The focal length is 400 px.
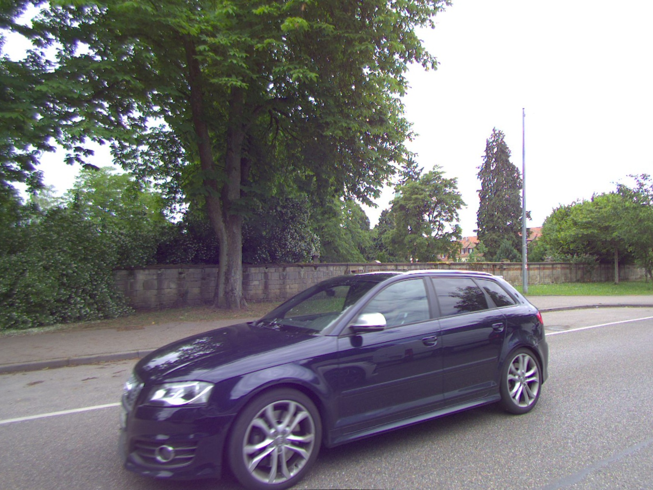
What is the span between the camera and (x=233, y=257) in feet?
40.9

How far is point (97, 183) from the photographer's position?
5231 cm

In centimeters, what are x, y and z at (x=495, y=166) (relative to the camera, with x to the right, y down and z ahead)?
(2323, -1035, 5425)

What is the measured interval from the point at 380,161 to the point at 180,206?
23.6ft

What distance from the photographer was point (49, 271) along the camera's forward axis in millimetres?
9546

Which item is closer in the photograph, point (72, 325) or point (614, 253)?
point (72, 325)

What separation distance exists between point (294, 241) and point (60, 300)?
7738mm

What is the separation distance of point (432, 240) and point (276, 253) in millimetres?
42973

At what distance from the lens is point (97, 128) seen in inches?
317

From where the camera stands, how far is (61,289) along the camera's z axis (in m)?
9.80

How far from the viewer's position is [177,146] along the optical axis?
16.3 metres

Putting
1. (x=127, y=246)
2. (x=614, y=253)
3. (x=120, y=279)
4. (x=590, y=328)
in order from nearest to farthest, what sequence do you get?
(x=590, y=328) < (x=120, y=279) < (x=127, y=246) < (x=614, y=253)

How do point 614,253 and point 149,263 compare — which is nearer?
point 149,263

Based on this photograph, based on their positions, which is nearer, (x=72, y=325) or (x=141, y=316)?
(x=72, y=325)

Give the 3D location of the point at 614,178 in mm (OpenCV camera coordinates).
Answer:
(15625, -3448, 21136)

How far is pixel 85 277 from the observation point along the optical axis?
1068 centimetres

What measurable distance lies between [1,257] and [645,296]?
839 inches

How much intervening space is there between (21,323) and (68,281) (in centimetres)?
126

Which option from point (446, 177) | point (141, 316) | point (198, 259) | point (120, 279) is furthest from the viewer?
point (446, 177)

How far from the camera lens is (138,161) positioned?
15633mm

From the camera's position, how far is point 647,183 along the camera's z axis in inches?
782

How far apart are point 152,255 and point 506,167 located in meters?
52.4

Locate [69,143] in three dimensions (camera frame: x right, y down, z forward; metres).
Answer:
(-7.22, -2.75, 11.67)
